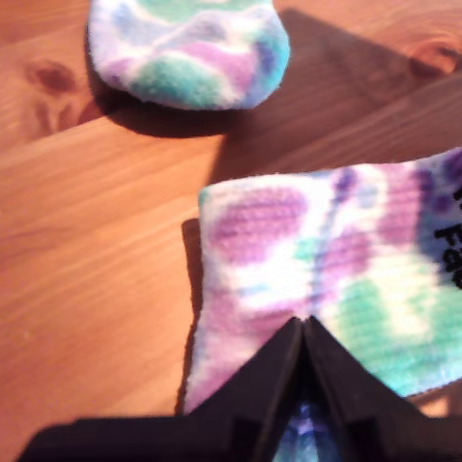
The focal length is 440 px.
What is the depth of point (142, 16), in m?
0.179
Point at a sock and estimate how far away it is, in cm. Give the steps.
Location: (186, 53)
Edge pixels: (91, 54), (288, 54)
Span in the image = 288 - 91 = 197 px
Real span: about 7.3 cm
Depth = focal length * real span / span in the image = 440 * 7.3 / 197 = 16.3 cm
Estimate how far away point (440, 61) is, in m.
0.222
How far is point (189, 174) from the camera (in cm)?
16.2
